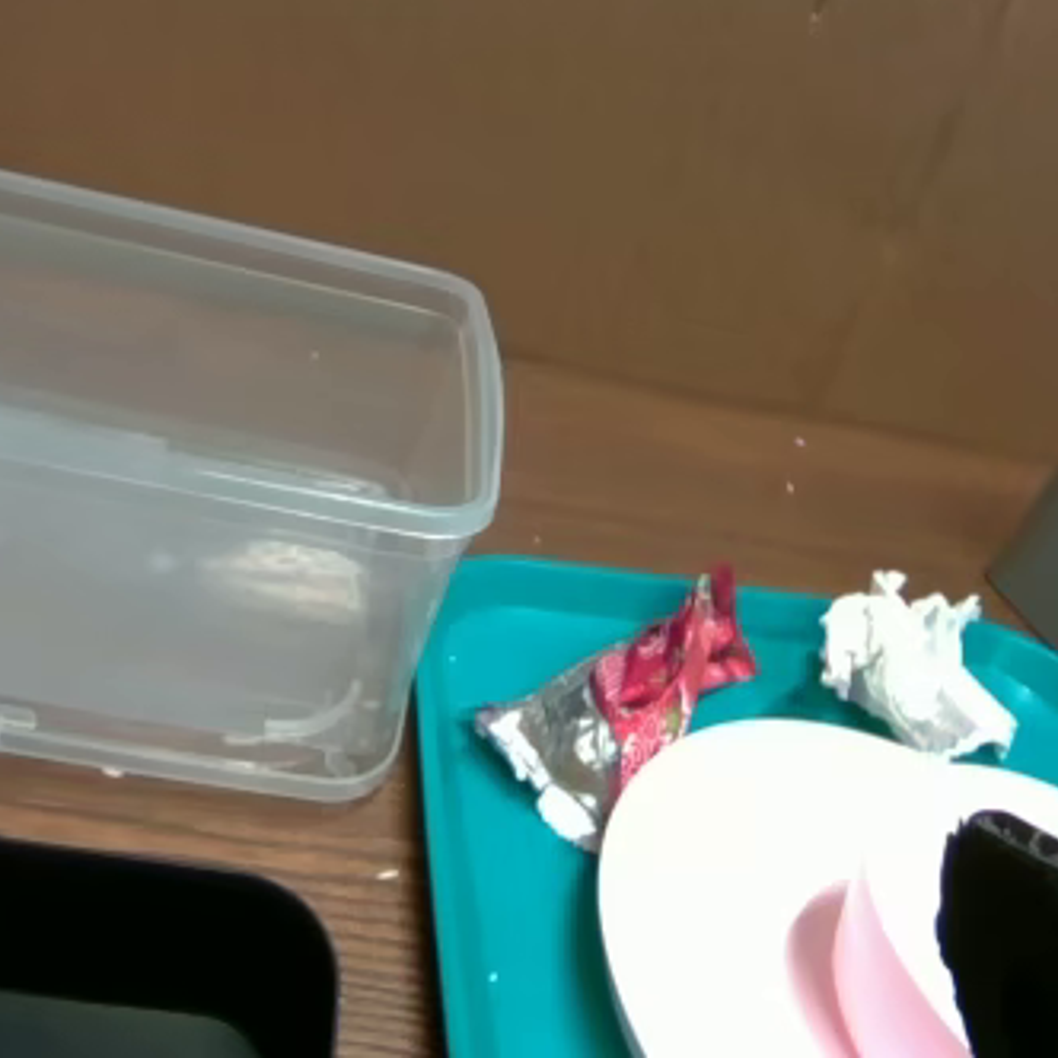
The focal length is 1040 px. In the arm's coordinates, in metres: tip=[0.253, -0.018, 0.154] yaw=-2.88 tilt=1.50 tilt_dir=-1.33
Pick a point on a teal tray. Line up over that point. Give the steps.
Teal tray: at (530, 610)
Where the gripper would land: below the picture
Error right in the picture ≈ 0.073 m
Error up in the picture ≈ 0.264 m
Picture right, in the arm's axes = (cos(yaw), sin(yaw)) = (cos(-2.88), sin(-2.88)) = (-0.966, -0.259)
Picture up, in the arm's axes = (-sin(yaw), cos(yaw)) = (0.259, -0.966)
Move = error right × picture right + error up × picture up = 0.073 × (-0.966, -0.259) + 0.264 × (0.259, -0.966) = (-0.002, -0.274) m
New position = tip + move = (0.253, -0.018) + (-0.002, -0.274) = (0.251, -0.292) m
Length of the move = √((-0.002)² + (-0.274)²) = 0.274 m
Lined up before the move (within 0.02 m)? 0.274 ≥ 0.02, so no
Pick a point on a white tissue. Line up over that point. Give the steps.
White tissue: at (900, 673)
Where the gripper would land: below the picture
Error right in the picture ≈ 0.196 m
Error up in the picture ≈ 0.220 m
Picture right, in the arm's axes = (cos(yaw), sin(yaw)) = (cos(-2.88), sin(-2.88)) = (-0.966, -0.259)
Picture up, in the arm's axes = (-sin(yaw), cos(yaw)) = (0.259, -0.966)
Move = error right × picture right + error up × picture up = 0.196 × (-0.966, -0.259) + 0.220 × (0.259, -0.966) = (-0.132, -0.263) m
New position = tip + move = (0.253, -0.018) + (-0.132, -0.263) = (0.121, -0.281) m
Length of the move = √((-0.132)² + (-0.263)²) = 0.294 m
Lined up before the move (within 0.02 m)? 0.294 ≥ 0.02, so no
